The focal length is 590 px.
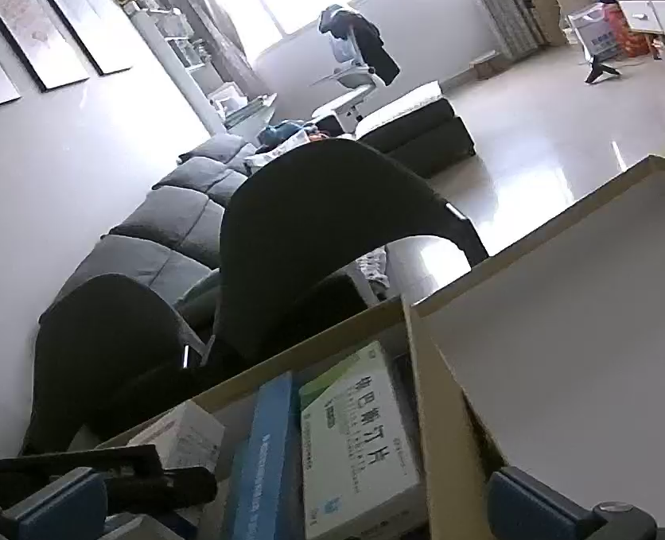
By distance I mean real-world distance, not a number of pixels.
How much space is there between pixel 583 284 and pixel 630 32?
3.217 metres

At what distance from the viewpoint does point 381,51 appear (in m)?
4.133

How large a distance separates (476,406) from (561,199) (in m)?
1.958

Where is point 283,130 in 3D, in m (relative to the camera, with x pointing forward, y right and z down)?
(3.020, -0.246, -0.726)

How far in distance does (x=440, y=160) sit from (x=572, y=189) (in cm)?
102.7

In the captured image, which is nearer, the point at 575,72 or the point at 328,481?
the point at 328,481

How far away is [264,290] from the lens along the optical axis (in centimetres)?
106.9

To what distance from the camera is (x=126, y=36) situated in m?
3.288

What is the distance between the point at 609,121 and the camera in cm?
247.4

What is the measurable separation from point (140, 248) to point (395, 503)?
1798 mm

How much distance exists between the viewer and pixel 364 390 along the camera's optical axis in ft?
0.910

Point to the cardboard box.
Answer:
(451, 464)

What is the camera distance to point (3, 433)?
1175 millimetres

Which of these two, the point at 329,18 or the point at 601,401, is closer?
the point at 601,401

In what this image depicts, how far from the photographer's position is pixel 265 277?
1064 mm

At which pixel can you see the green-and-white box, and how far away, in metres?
[355, 450], 0.243 metres

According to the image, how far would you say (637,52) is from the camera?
9.626 ft

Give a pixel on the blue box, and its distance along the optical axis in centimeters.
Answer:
(260, 497), 24.7 centimeters

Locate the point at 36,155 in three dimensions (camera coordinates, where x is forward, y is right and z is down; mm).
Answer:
(1854, -1011, -417)

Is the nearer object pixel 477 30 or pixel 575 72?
pixel 575 72
